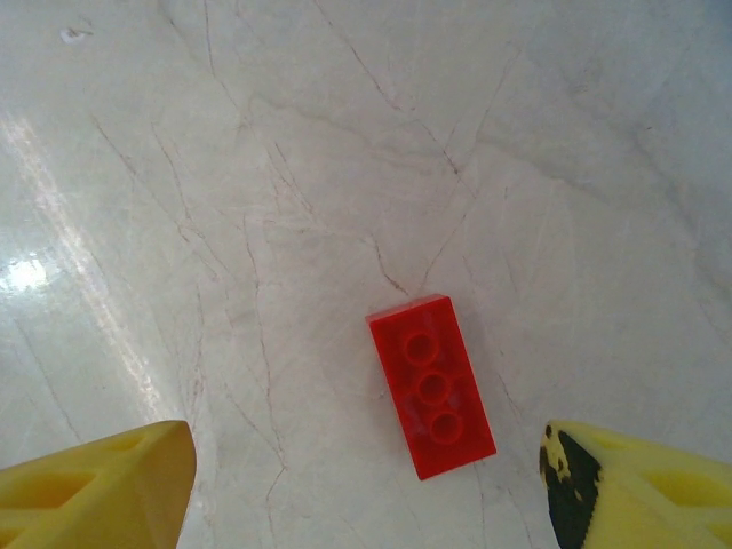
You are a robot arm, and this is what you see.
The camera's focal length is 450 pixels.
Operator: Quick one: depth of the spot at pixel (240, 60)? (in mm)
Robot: Roughly 178 millimetres
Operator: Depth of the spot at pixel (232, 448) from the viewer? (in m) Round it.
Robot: Roughly 0.18 metres
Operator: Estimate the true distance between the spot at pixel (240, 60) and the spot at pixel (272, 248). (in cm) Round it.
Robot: Roughly 8 centimetres
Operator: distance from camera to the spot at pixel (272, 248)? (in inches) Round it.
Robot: Roughly 7 inches
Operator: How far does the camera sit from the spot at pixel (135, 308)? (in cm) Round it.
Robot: Roughly 18 centimetres
